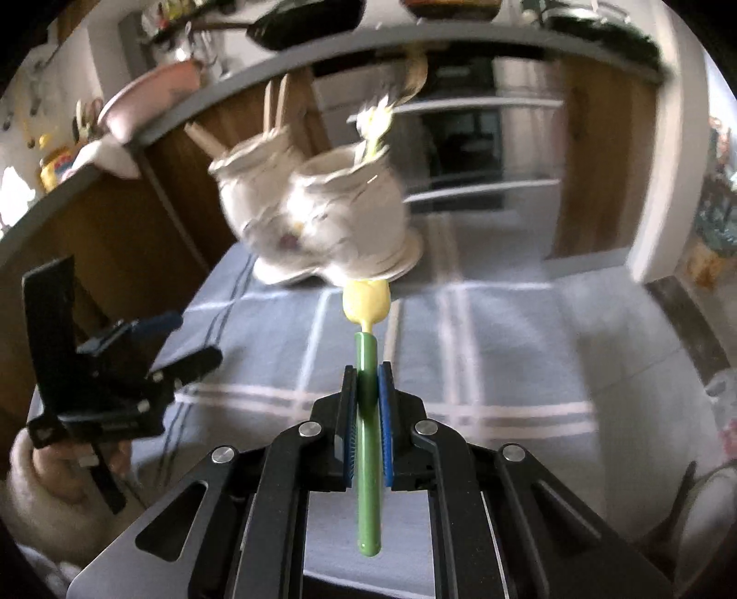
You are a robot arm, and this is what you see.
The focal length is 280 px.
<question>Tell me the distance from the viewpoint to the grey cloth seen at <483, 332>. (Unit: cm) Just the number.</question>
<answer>20.5</answer>
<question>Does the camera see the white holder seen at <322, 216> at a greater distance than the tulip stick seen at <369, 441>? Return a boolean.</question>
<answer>True</answer>
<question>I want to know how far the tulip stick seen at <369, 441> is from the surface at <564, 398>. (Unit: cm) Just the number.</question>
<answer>13.6</answer>
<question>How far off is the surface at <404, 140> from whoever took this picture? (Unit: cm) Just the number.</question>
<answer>54.5</answer>
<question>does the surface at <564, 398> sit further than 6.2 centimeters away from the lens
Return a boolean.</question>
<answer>True</answer>
